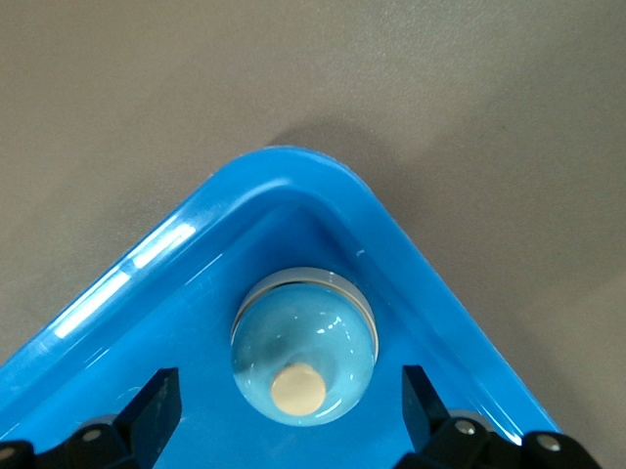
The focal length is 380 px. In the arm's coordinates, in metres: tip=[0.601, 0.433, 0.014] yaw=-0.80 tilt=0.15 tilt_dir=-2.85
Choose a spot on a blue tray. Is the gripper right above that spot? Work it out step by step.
Blue tray: pixel (286, 207)
Where the gripper would land: (290, 373)
Gap right in the image ~ -0.002 m
Gap up in the image ~ 0.070 m
Image right, in the arm's axes = (cos(yaw), sin(yaw)) = (cos(-0.80), sin(-0.80)) = (0.697, -0.717)
Image up, in the arm's axes = (-sin(yaw), cos(yaw)) = (0.717, 0.697)
Move = gap right * image right + gap up * image up = -0.002 * (0.697, -0.717) + 0.070 * (0.717, 0.697) = (0.049, 0.050) m
Target = tip + move = (0.601, 0.433) + (0.049, 0.050) = (0.650, 0.483) m
Distance to move = sqrt(0.049**2 + 0.050**2) = 0.070 m
Lined up (within 0.02 m)? 0.070 >= 0.02, so no
